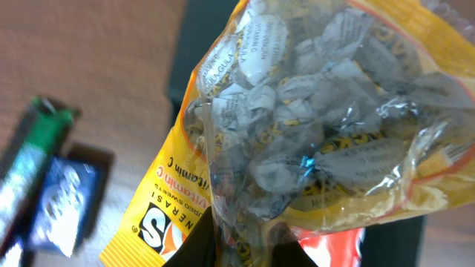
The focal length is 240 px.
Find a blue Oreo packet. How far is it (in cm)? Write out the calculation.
Pixel: (73, 176)
Edges: (51, 249), (77, 162)
Size in the image = sqrt((77 - 51)^2 + (249 - 162)^2) = 91 px
True size: about 7.5 cm
Distance = focal length * true size / size in the image = 240 * 7.5 / 91 = 19.8 cm
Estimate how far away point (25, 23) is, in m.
0.21
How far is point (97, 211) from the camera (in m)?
0.22
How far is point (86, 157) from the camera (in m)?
0.22
